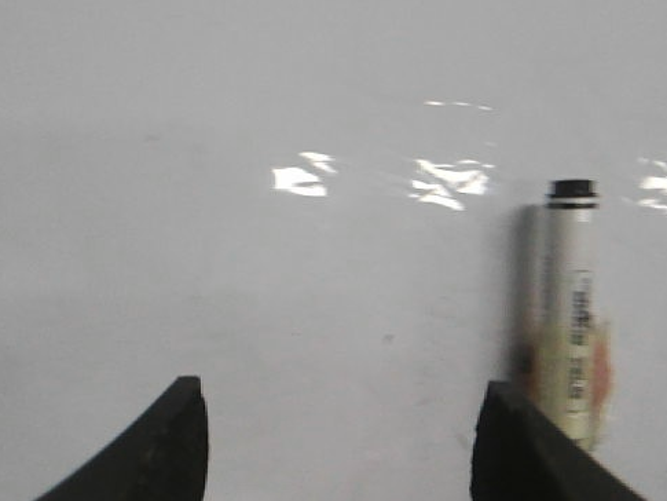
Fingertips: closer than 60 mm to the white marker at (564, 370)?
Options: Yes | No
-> No
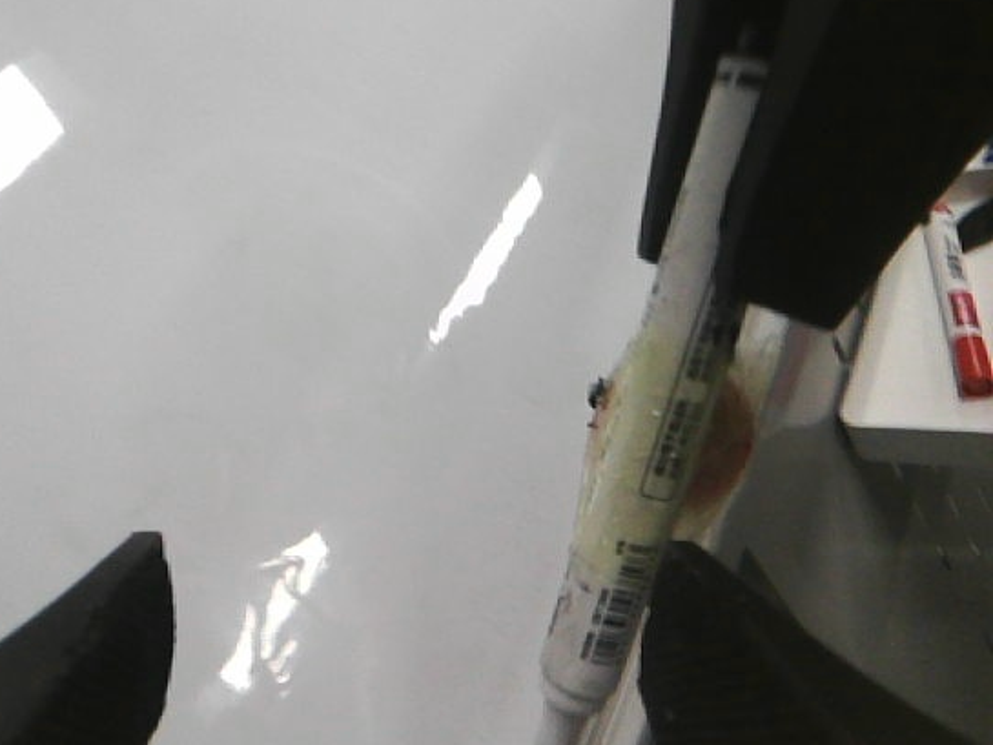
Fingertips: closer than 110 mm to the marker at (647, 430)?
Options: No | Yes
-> Yes
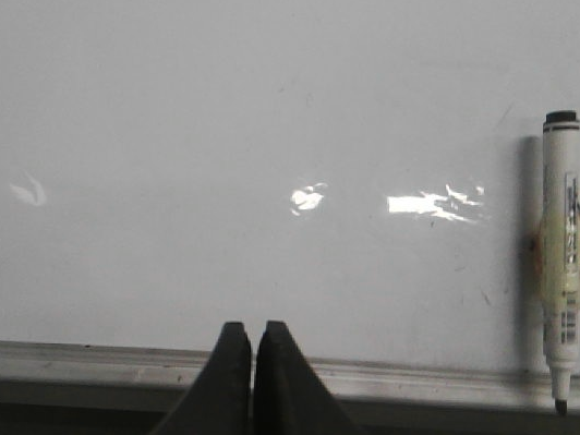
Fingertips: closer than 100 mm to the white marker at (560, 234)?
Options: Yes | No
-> No
